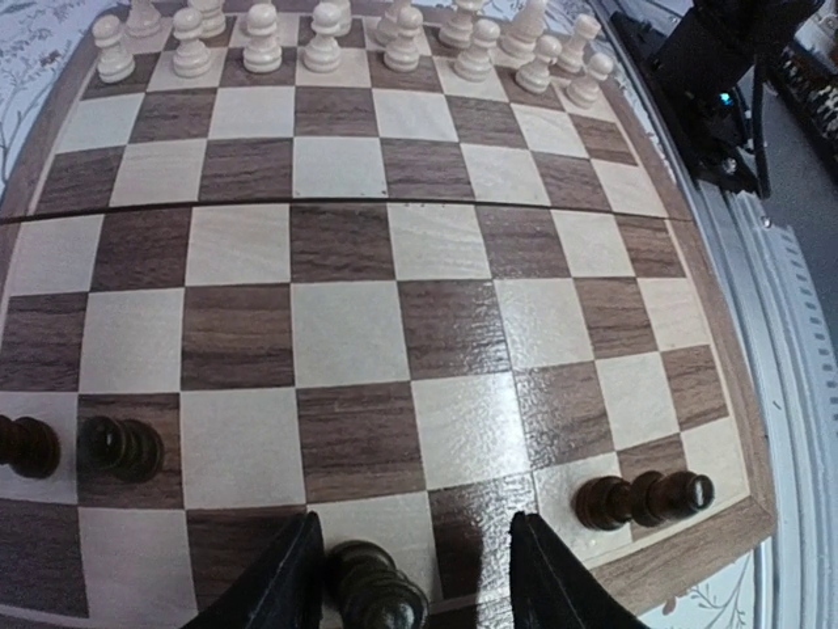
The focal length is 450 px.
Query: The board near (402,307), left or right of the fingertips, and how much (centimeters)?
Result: left: 0.4 cm
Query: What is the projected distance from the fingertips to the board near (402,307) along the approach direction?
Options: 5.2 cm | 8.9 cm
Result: 5.2 cm
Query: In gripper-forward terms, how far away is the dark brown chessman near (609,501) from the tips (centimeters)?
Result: 0.9 cm
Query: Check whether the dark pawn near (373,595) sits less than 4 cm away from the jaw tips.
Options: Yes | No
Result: Yes
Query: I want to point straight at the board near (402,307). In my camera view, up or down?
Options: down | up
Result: up
